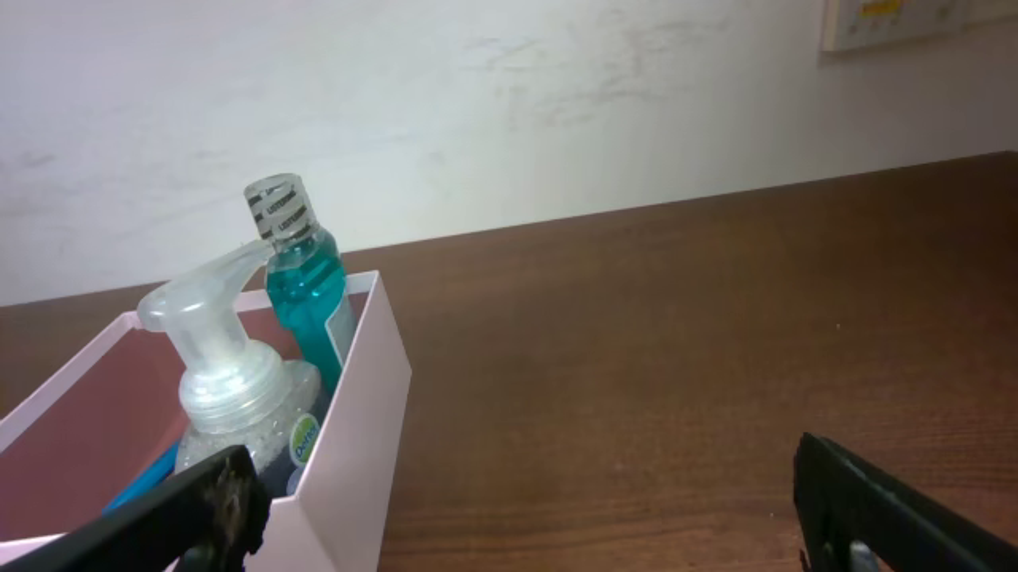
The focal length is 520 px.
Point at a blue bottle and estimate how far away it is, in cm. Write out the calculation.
Location: (306, 275)
Endpoints: (269, 295), (344, 270)
Apparent span = sqrt((344 - 269)^2 + (295 - 270)^2) = 79 px
Actual span: about 4.6 cm
Distance = focal length * actual span / apparent span = 520 * 4.6 / 79 = 30.3 cm
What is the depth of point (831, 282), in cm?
42.2
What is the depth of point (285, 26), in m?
0.524
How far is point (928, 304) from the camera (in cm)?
37.9
